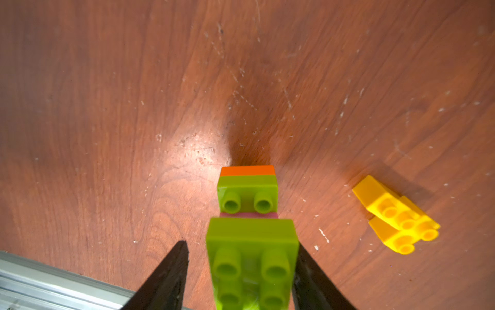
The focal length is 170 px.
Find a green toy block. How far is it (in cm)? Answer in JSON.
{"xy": [246, 193], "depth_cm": 9.7}
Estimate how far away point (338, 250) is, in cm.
15.8
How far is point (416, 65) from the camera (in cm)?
9.5
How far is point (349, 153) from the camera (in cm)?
11.8
